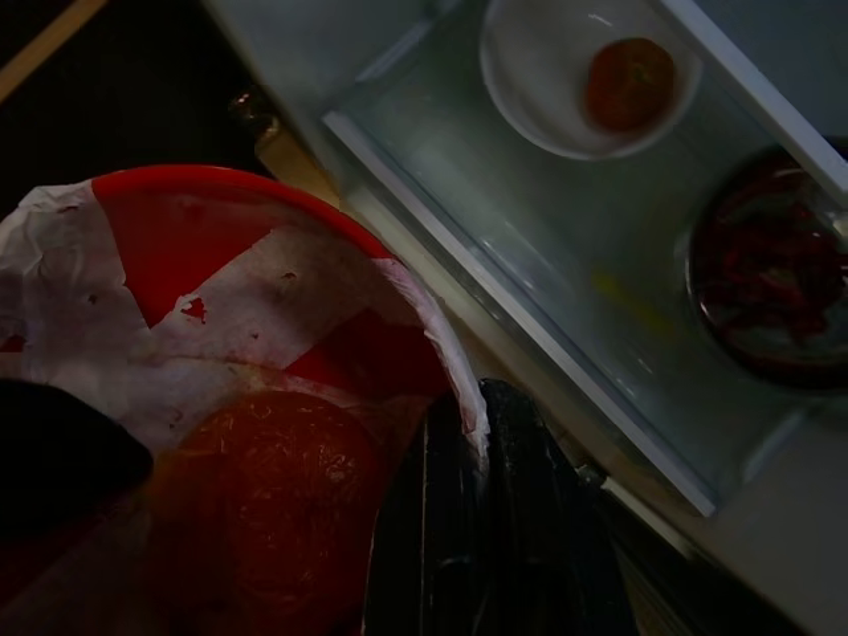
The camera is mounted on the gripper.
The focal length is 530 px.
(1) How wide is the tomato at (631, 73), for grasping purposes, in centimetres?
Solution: About 5.5 cm.
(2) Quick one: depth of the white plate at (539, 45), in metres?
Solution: Somewhere near 0.375 m.
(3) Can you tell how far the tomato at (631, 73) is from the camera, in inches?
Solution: I'd say 14.1 in.
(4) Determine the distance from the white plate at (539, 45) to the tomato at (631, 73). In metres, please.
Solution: The distance is about 0.067 m.
